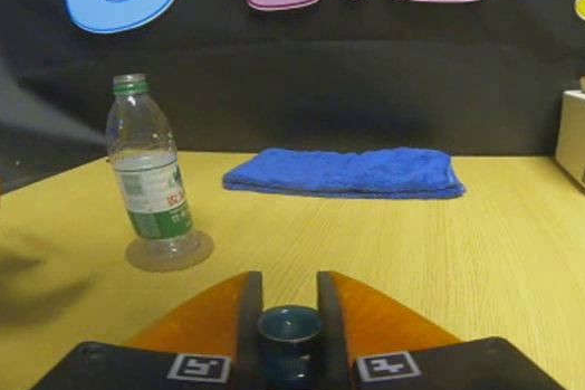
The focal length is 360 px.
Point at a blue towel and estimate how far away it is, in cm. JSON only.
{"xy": [391, 172], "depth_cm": 51.7}
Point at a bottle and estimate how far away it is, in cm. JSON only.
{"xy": [168, 247], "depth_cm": 34.6}
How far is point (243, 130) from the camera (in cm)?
68.9
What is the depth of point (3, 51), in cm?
74.0
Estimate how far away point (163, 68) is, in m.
0.659
